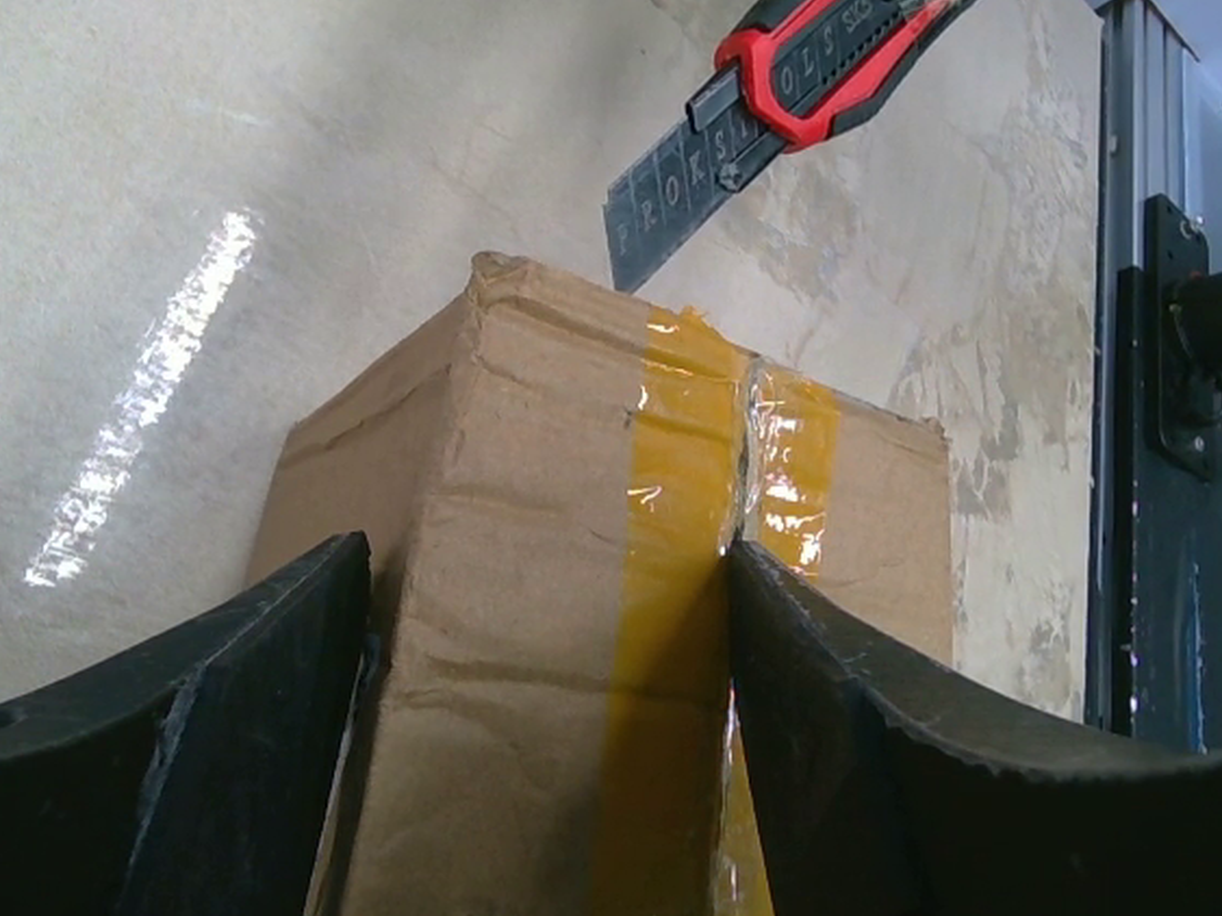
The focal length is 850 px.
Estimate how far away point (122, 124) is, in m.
0.235
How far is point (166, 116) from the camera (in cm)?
24.2
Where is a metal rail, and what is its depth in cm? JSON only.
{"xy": [1121, 172], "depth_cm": 60.0}
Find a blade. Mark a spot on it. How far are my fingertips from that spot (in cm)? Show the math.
Where the fingertips would meet: pixel (542, 557), depth ~ 14.8 cm
Blade: pixel (667, 213), depth ~ 16.1 cm
Ahead = object depth - fingertip depth = 16.1 - 14.8 = 1.3 cm
Right of the fingertips ~ 2.3 cm
Down from the fingertips ~ -6.3 cm
Total distance = sqrt(ahead**2 + right**2 + down**2) = sqrt(1.3**2 + 2.3**2 + (-6.3)**2) = 6.8 cm
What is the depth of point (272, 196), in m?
0.254
